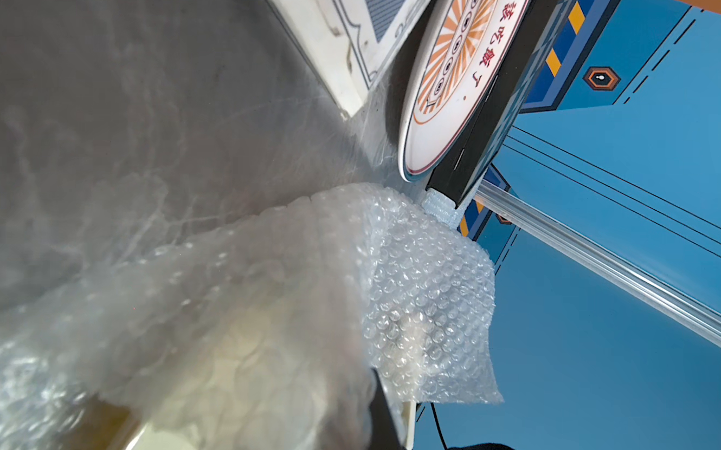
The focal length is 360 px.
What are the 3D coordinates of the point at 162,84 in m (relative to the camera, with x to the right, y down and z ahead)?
(-0.043, -0.028, 0.076)

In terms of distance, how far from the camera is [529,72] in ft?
1.065

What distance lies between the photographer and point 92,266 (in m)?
0.087

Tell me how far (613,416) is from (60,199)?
100.4 cm

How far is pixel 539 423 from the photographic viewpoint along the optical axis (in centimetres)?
81.2

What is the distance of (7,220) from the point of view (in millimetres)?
66

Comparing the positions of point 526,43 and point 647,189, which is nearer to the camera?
point 526,43

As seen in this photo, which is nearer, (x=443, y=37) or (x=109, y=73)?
(x=109, y=73)

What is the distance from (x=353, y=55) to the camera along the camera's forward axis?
0.316 ft

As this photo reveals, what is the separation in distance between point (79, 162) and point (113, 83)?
0.63 inches

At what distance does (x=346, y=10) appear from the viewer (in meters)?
0.083

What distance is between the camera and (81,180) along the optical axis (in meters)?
0.073

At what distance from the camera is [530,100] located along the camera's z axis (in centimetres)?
61.9

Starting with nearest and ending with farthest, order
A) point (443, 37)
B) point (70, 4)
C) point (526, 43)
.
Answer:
1. point (70, 4)
2. point (443, 37)
3. point (526, 43)

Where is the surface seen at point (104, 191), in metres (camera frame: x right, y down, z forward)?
(-0.055, -0.007, 0.078)

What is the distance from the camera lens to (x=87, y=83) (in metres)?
0.063

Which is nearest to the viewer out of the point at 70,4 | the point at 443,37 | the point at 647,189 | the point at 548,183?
the point at 70,4

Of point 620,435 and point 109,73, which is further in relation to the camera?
point 620,435

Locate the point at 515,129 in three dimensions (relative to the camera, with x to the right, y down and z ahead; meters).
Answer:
(0.307, -0.179, 0.710)

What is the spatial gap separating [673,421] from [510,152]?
1.974 feet

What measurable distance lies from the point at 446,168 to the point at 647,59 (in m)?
0.322

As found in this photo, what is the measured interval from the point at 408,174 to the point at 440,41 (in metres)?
0.073

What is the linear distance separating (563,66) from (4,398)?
0.637m
